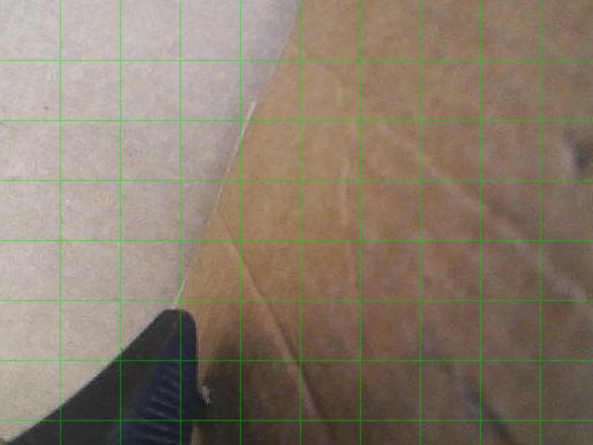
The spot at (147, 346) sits 10.3 cm from the camera.
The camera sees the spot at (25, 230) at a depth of 17.3 cm.
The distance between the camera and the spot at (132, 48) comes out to 15.5 cm.
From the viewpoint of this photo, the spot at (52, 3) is 15.4 cm away.
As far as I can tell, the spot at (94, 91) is 16.0 cm from the camera.
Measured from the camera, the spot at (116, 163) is 16.5 cm away.
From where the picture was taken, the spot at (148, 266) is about 17.3 cm away.
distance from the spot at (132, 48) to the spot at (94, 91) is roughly 1.4 cm
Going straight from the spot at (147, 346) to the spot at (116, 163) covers 7.4 cm.
